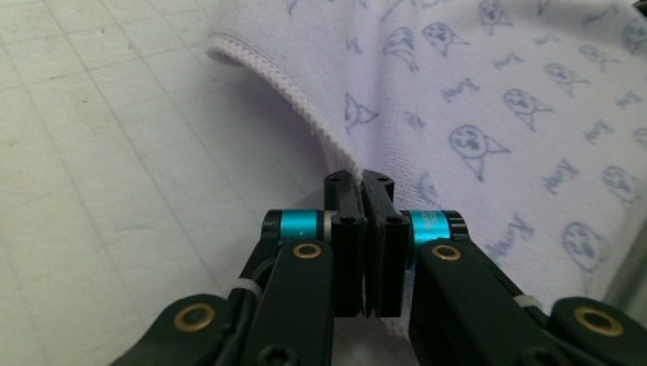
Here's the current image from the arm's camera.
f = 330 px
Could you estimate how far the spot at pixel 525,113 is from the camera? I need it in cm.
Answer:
18.3 centimetres
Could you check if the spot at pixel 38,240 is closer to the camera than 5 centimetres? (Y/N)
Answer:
N
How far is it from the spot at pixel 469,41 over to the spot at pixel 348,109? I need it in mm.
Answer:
122 millimetres
